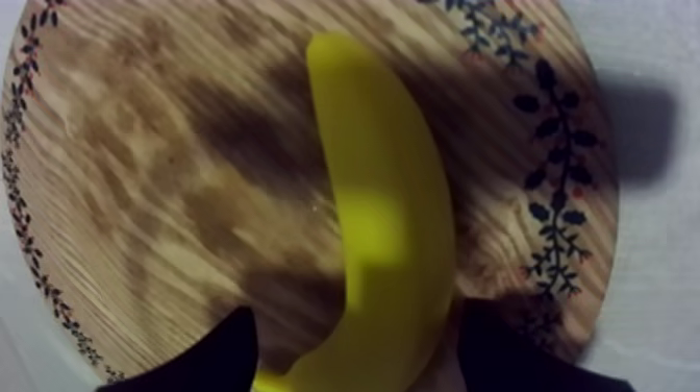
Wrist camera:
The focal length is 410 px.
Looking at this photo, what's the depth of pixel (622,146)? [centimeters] Around 11.7 cm
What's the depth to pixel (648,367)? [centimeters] Around 14.5 cm
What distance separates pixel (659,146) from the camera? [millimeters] Around 112 mm
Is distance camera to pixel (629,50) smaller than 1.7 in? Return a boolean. False
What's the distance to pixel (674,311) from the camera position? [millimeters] Around 131 mm
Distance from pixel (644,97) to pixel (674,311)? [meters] Around 0.098 m
